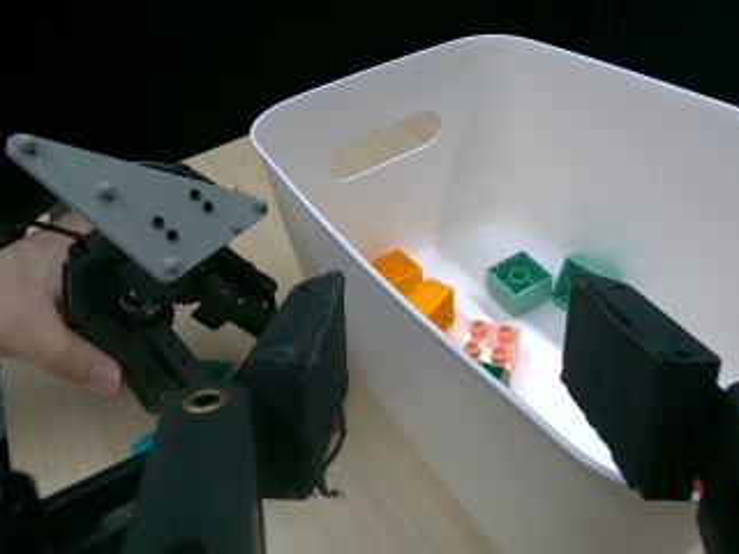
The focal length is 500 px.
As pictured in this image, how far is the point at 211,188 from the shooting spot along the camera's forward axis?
217mm

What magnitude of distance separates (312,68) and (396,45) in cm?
21.6

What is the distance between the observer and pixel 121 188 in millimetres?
195

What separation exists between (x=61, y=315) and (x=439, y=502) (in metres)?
0.21

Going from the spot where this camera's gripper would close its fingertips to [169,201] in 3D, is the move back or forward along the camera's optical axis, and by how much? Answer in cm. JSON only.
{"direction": "forward", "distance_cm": 9.4}

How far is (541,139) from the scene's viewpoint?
31.4cm

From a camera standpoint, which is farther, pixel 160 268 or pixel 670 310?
pixel 670 310

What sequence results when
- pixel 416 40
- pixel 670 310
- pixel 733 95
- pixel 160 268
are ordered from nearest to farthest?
pixel 160 268, pixel 670 310, pixel 416 40, pixel 733 95

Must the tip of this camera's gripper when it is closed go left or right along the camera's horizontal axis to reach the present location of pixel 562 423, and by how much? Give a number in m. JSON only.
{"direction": "right", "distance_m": 0.088}

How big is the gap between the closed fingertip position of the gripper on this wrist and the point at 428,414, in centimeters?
10.8

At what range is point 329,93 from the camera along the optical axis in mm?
278

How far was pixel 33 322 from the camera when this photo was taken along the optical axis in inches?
9.51

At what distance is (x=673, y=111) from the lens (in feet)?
0.77

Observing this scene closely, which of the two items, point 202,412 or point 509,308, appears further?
point 509,308

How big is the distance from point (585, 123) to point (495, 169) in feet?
0.26

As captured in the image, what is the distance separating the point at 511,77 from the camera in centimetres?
31.0

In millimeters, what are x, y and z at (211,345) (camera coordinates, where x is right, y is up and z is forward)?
(-107, -47, 354)

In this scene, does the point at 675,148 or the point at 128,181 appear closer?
the point at 128,181

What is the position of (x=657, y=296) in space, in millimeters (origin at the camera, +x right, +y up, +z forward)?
(174, -12, 288)

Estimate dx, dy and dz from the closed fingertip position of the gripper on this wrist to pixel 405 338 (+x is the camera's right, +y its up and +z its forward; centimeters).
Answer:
(-0.6, -1.5, 6.4)

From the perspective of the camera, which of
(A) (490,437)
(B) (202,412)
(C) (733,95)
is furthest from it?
(C) (733,95)

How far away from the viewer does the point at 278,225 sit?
442 mm

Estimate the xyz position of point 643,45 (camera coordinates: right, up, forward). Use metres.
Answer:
(0.824, 0.700, 1.434)

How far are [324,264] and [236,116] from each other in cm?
86.9

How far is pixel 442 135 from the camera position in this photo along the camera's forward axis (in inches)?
13.17

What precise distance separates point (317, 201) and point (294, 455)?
0.25 meters

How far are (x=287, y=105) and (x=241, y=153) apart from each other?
28.9 cm
